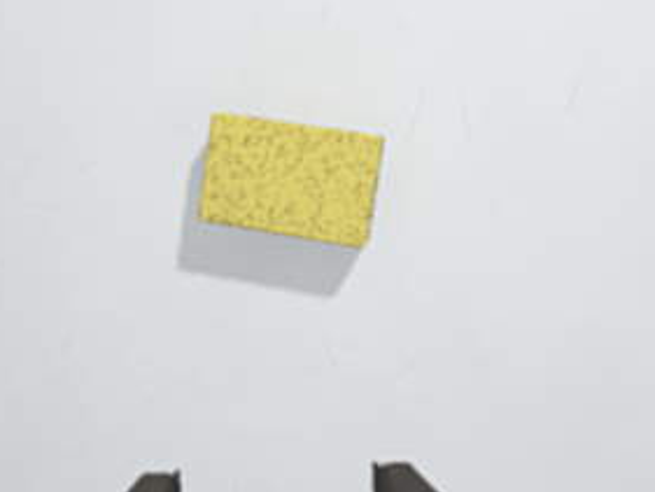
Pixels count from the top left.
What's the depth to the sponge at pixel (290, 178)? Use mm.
About 421 mm.
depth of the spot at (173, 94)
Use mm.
Close to 450 mm.
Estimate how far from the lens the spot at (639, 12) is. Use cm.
Approximately 41.2 cm.
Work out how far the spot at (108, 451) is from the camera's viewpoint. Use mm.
Roughly 488 mm.
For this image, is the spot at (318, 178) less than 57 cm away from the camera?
Yes
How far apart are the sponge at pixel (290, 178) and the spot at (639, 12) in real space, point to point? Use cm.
Estimated: 20.0 cm.
